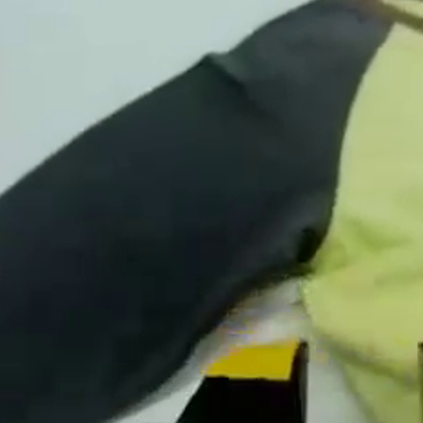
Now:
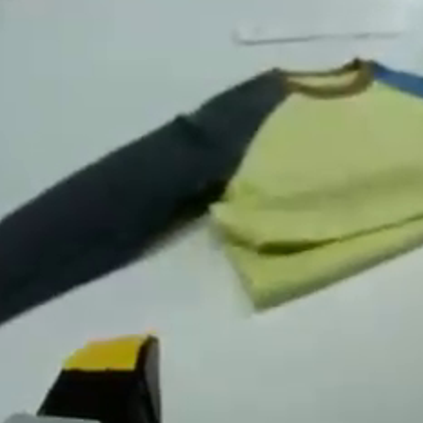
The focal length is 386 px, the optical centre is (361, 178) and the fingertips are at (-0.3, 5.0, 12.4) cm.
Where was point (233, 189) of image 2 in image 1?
[333, 237]
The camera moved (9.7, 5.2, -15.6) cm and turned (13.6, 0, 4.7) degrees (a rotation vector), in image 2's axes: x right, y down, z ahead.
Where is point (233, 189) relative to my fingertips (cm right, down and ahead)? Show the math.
Match in image 1: (333, 237)
Lens distortion: small
Corrected for the turn = (333, 237) rotated by (-13.6, 0, -4.7) degrees = (340, 338)
Shift in y = 338 - 189 = 149 px
Pixels from centre = 338 - 178 = 160 px
Depth = (focal length * move down - pixels from centre * move ahead) / shift = (386 * 5.2 - 160 * (-15.6)) / 149 = (2007.2 - (-2496)) / 149 = 4503.2 / 149 = 30.2 cm
Right of the camera ≈ -10.5 cm
Down from the camera ≈ 0.9 cm
Offset = (right, down, depth) - fingertips = (-10.5, 0.9, 30.2) - (-0.3, 5.0, 12.4) = (-10.2, -4.1, 17.8) cm
Would the fingertips close on that exact spot? no
